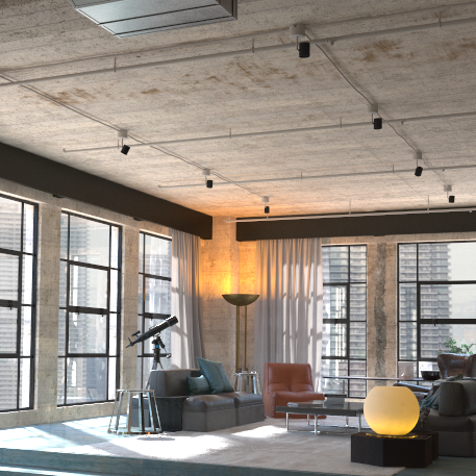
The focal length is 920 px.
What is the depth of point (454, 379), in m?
10.614
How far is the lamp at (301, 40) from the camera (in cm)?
640.2
